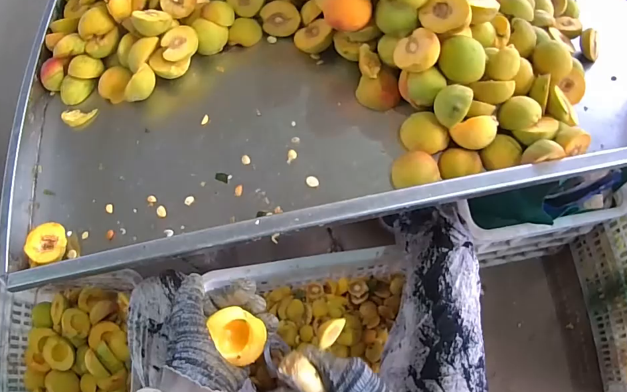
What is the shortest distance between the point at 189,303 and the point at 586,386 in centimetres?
89.1

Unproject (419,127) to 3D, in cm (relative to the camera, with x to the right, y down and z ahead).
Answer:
(12.9, -8.4, 48.4)

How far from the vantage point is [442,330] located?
0.423 m

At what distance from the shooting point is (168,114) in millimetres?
551

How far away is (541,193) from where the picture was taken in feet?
1.824

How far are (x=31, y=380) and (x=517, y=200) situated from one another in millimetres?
946

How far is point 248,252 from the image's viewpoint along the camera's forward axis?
0.770m

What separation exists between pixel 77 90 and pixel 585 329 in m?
1.135

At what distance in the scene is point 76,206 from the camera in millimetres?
501

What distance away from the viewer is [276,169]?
501 mm

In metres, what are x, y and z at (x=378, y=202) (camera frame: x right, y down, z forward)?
(0.067, 0.007, 0.420)

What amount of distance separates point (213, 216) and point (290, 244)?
39.8 cm

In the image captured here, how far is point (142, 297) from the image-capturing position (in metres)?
0.479

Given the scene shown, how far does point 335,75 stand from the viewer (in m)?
0.567

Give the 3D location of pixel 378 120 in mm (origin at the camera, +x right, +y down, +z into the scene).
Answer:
(84, -99, 524)

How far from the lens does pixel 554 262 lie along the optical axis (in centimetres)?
81.7
